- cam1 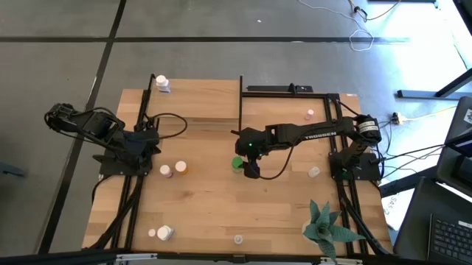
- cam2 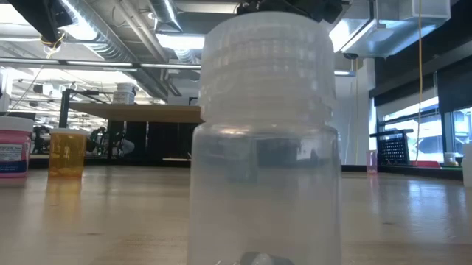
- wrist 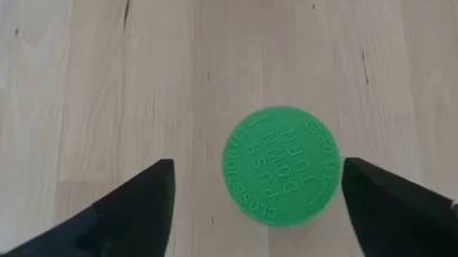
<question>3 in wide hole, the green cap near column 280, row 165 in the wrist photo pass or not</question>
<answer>Yes.</answer>
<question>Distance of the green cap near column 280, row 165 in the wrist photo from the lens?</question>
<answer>5.1 in.</answer>
